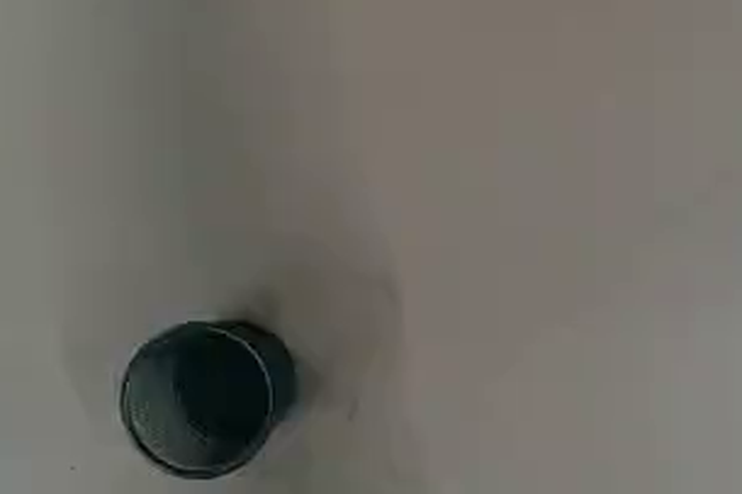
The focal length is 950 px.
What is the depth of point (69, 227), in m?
0.64
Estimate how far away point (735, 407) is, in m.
0.64
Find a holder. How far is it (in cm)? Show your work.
Pixel: (205, 400)
Opposite edges: (144, 453), (266, 331)
Span in the image = sqrt((266 - 144)^2 + (453 - 331)^2) = 173 px
Real span ≈ 10.4 cm
Distance from the camera = focal length * real span / span in the image = 950 * 10.4 / 173 = 57.1 cm
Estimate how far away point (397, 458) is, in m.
0.63
